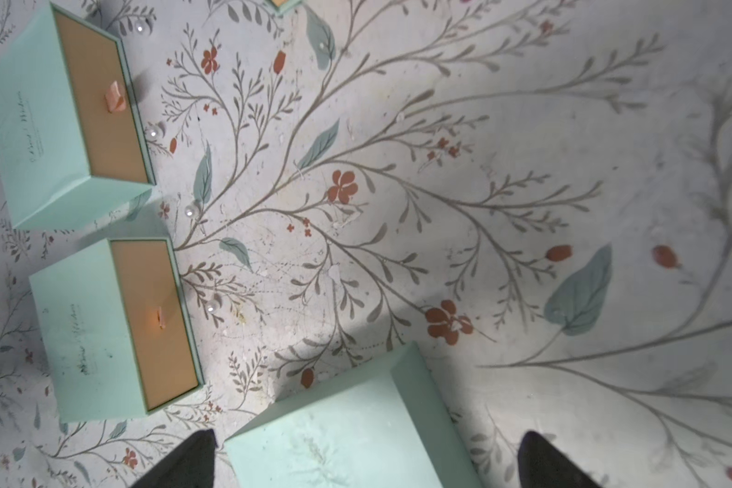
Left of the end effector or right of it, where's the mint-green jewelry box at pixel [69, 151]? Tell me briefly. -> Left!
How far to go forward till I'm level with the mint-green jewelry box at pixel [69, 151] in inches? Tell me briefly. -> The mint-green jewelry box at pixel [69, 151]: 4.5 inches.
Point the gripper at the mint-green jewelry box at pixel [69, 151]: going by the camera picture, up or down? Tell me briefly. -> Direction: up.
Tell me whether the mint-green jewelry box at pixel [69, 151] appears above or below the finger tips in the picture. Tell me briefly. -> The mint-green jewelry box at pixel [69, 151] appears above the finger tips in the picture.
